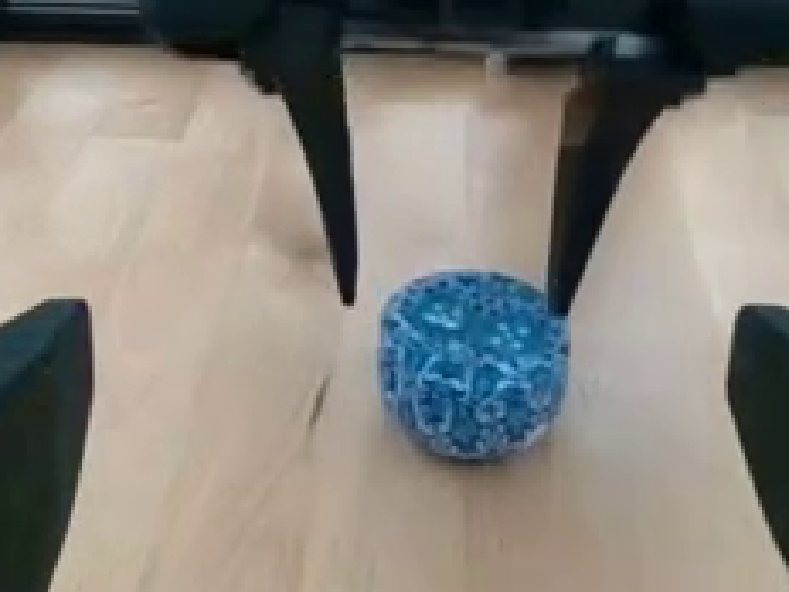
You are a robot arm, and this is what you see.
1. 1.6 inches: is the small blue patterned bowl wider than that? (yes/no)
Yes.
2. Camera-to-small blue patterned bowl range? I need it in inches. Leave out the unit.
13.5
